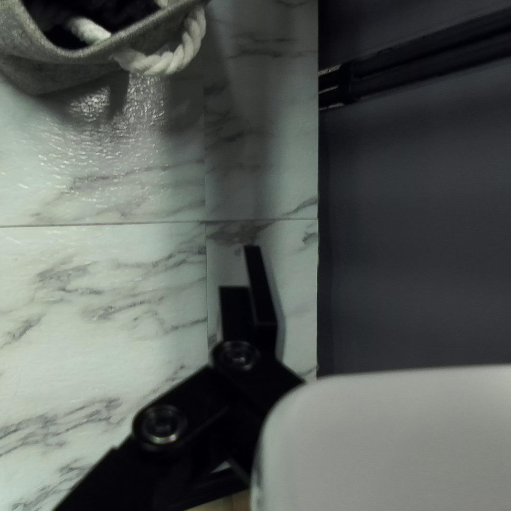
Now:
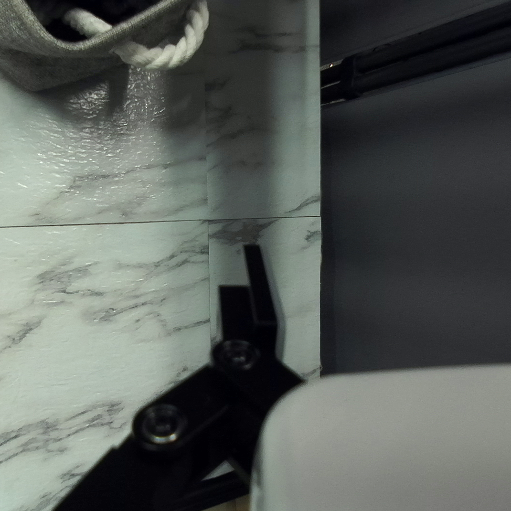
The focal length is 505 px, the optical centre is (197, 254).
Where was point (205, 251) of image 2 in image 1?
[203, 251]
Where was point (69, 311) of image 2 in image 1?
[68, 308]
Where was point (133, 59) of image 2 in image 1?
[132, 66]
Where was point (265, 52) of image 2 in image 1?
[263, 57]
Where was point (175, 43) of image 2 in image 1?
[173, 50]
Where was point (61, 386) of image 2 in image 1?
[60, 382]
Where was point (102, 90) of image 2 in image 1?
[102, 94]
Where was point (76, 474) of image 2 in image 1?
[75, 468]
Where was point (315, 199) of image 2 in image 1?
[313, 202]
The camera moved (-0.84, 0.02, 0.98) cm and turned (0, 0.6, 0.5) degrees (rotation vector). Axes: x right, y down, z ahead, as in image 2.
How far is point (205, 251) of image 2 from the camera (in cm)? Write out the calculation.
Same point in image 1: (203, 251)
Lens distortion: small
With the camera's turn undone = (203, 251) rotated by (0, -0.6, -0.5) degrees = (198, 251)
Parallax in x = 198 - 205 = -7 px, too small to triangulate
Estimated depth ≈ 52.1 cm
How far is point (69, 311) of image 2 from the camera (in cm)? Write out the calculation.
Same point in image 1: (68, 308)
Lens distortion: small
With the camera's turn undone = (68, 308) rotated by (0, -0.6, -0.5) degrees = (63, 309)
Parallax in x = 63 - 69 = -6 px, too small to triangulate
Estimated depth ≈ 45.3 cm
